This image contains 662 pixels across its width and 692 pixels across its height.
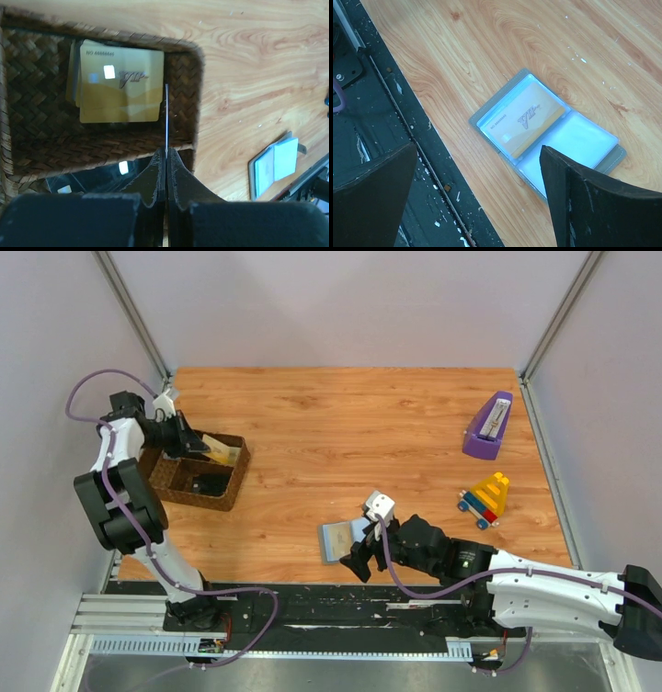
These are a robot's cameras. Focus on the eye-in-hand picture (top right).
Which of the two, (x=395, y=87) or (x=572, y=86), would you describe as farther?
(x=395, y=87)

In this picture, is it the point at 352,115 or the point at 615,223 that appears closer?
the point at 615,223

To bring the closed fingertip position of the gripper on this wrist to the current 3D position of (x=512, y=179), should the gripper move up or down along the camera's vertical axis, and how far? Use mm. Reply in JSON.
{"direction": "down", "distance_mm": 49}

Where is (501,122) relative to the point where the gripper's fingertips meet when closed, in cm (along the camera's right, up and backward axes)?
(1.8, 1.8, -12.4)

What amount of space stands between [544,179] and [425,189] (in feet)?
0.624

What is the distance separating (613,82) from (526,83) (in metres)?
0.107

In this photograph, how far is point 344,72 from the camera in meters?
0.323

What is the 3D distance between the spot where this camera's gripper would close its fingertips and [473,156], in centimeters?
13.2

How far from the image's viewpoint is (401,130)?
298 millimetres

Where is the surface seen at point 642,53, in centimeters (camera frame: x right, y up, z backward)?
(18.1, 8.7, -28.3)

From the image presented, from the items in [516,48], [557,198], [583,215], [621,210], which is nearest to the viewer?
[621,210]

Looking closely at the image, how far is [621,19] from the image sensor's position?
298mm

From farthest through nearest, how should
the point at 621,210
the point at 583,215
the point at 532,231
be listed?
the point at 532,231 > the point at 583,215 > the point at 621,210

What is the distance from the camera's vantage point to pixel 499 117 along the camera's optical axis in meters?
0.275

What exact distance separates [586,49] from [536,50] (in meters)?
0.065

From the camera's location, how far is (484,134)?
0.273 m

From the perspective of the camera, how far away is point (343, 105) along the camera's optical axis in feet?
1.015

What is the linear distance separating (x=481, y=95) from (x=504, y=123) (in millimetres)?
55

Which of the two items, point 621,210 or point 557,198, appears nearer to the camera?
point 621,210

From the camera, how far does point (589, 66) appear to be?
0.287m

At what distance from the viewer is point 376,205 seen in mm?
93

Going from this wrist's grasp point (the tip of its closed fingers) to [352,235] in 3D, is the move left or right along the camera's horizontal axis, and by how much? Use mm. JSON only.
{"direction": "left", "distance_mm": 39}

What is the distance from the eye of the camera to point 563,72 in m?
0.290

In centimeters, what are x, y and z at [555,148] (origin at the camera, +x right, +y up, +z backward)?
(6.5, -2.8, -25.4)

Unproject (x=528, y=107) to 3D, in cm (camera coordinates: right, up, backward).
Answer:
(3.8, 1.9, -27.3)

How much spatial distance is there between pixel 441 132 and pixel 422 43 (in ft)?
0.476

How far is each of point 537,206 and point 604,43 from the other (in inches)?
8.76
